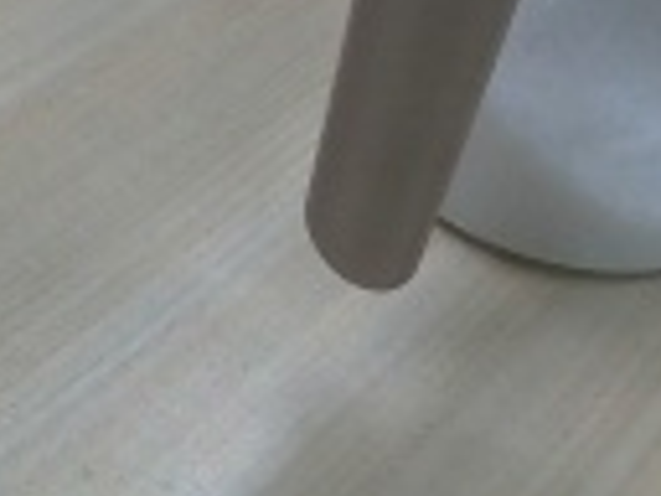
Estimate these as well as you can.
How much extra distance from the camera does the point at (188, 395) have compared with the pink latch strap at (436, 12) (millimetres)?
44
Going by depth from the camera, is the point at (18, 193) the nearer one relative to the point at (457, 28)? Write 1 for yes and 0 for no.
0
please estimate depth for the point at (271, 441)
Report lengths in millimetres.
160
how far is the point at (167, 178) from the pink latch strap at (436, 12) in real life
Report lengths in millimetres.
79
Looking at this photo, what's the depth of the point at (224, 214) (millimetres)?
183
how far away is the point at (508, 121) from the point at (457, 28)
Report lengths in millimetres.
51
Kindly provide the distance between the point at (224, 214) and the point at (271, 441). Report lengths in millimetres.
41
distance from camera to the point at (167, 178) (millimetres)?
186
